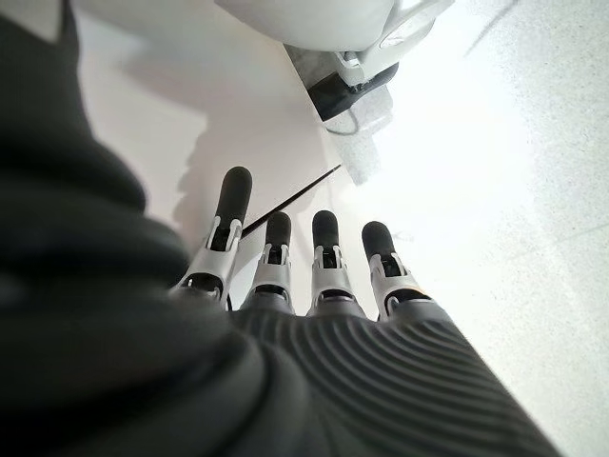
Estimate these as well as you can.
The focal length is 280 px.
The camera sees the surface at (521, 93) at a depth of 0.460 meters.
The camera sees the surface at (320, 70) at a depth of 0.551 meters.
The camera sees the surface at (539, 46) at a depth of 0.433 meters.
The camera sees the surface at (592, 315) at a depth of 0.499 meters.
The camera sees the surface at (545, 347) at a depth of 0.544 meters.
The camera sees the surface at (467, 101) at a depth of 0.493 meters.
